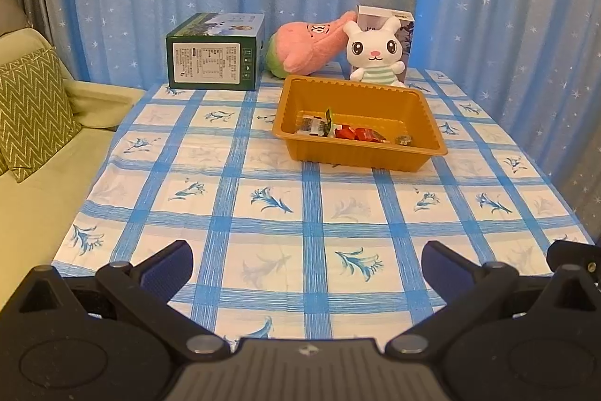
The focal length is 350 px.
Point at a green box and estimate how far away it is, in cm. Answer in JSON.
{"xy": [214, 59], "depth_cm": 73.7}
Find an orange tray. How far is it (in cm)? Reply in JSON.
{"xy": [355, 155], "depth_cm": 56.0}
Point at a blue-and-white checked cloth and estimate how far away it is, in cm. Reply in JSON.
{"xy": [270, 200], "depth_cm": 49.9}
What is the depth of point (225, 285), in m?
0.37
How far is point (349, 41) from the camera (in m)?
0.76
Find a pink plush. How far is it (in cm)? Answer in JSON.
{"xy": [312, 48], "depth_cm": 80.4}
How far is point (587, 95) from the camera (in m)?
0.94
